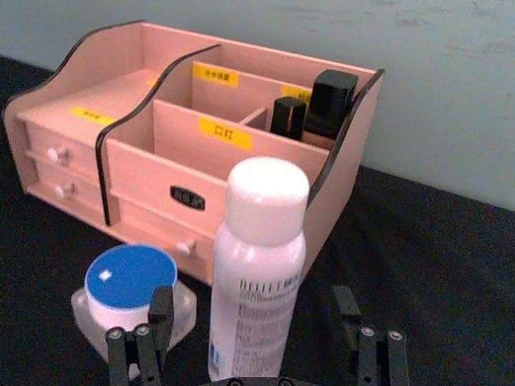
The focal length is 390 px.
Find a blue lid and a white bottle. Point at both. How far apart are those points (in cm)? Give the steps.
Blue lid: at (123, 276), depth ≈ 23.1 cm
White bottle: at (259, 244), depth ≈ 16.5 cm
Difference across the image ≈ 8.3 cm
Depth difference = 23.1 - 16.5 = 6.6 cm
Straight-line distance = sqrt(difference across the image^2 + depth difference^2) = sqrt(8.3^2 + 6.6^2) = 10.6 cm
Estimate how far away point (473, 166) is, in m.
0.424
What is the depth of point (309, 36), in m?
0.448
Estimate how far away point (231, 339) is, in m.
0.197
